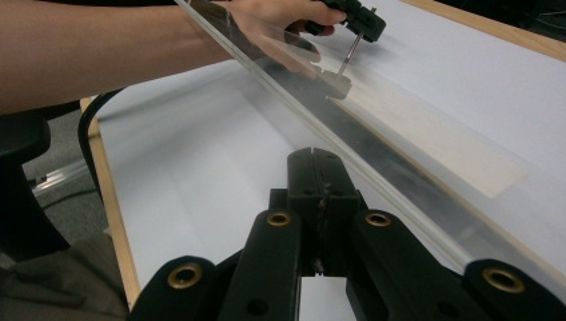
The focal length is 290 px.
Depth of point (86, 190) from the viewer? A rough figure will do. About 1.13 metres.
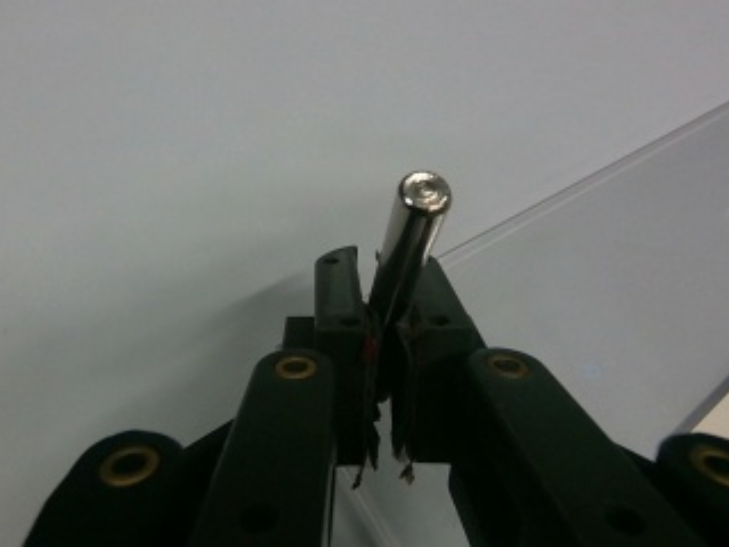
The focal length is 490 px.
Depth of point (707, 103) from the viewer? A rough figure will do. About 0.18 metres.
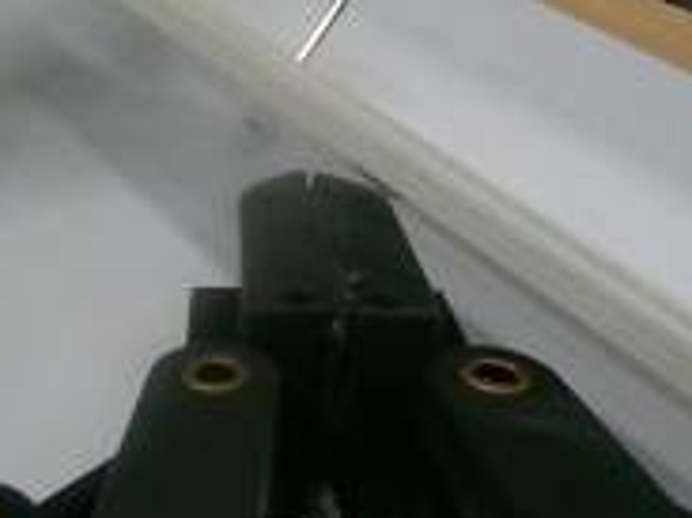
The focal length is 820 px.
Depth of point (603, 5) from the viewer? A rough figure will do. About 0.49 metres.
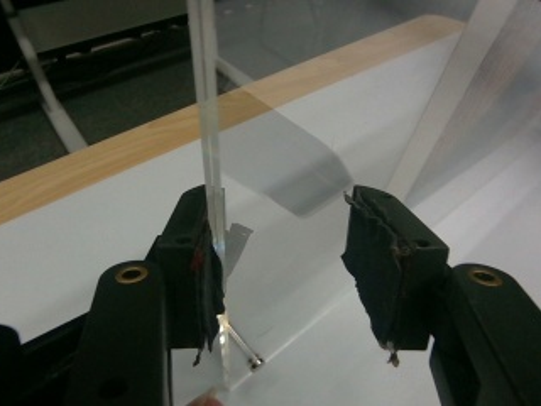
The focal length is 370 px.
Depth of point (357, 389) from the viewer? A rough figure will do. About 0.17 metres.
